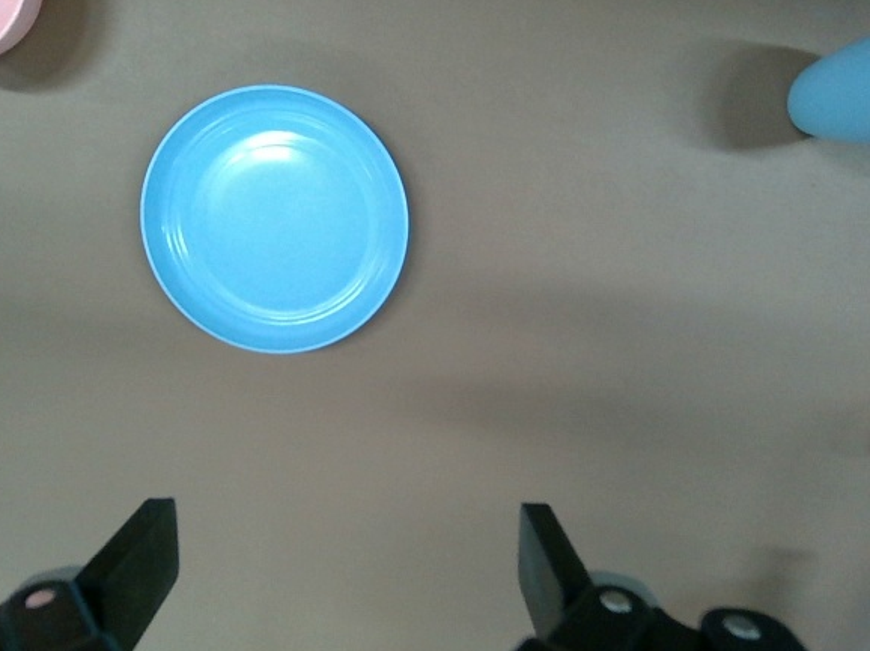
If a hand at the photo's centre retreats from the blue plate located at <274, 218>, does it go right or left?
Right.
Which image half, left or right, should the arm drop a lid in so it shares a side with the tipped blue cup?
Right.
